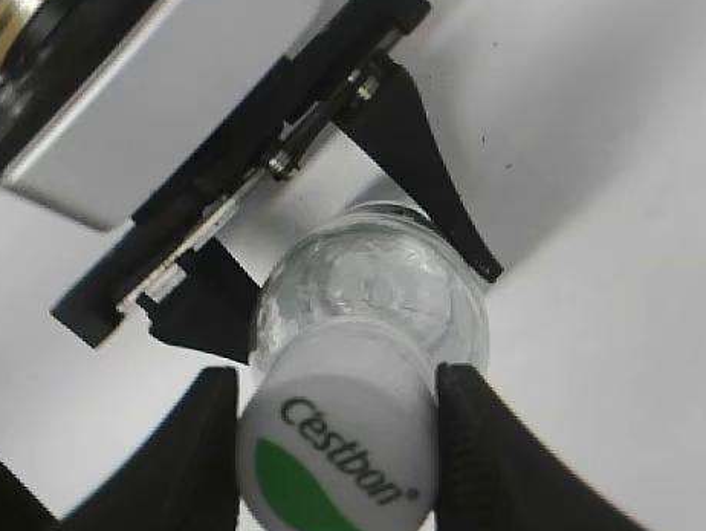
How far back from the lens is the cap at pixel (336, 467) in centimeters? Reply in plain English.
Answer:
Maybe 10.6cm.
